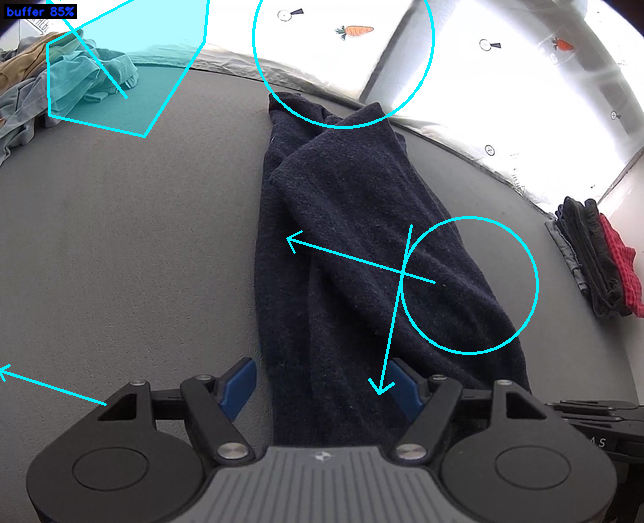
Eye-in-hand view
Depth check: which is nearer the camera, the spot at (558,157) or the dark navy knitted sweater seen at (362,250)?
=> The dark navy knitted sweater seen at (362,250)
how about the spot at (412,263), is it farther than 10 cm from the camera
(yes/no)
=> Yes
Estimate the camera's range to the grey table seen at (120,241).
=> 20.4 cm
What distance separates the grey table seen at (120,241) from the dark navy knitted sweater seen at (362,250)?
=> 19.3 cm
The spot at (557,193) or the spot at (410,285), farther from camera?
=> The spot at (557,193)
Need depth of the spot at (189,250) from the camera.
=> 22.5 cm
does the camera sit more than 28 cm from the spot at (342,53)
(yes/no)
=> Yes
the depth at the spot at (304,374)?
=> 16.9 cm
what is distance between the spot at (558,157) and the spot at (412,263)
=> 81.1 cm
